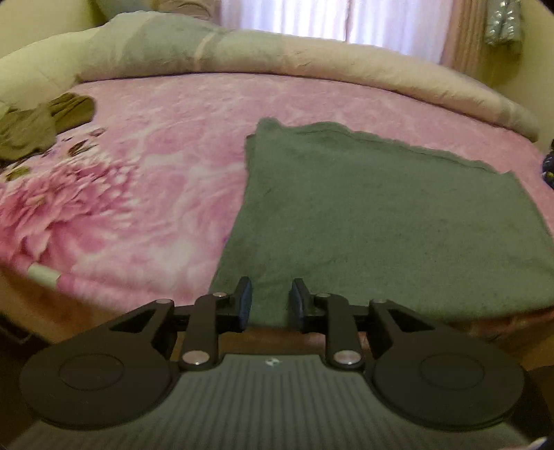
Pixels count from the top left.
Tell me if pixel column 452, row 270 is farther away than pixel column 51, row 199.
Answer:
no
How far back from the lens is pixel column 110, row 218? Measure in m.
Answer:
0.21
Which one is closer up, pixel column 449, row 169 or pixel column 223, row 78?
Answer:
pixel column 449, row 169
What distance separates pixel column 297, row 199 from the camera? Measure in m.
Answer:
0.23
Determine whether pixel column 397, row 227 is located at a distance greater than 0.33 m from the camera.
Answer:
no
how far is pixel column 297, row 199 from pixel column 449, row 169 in real life
Measure in m.
Answer:
0.25
What distance separates pixel column 110, row 218 from pixel column 397, row 227? Measure in m.
Answer:
0.26
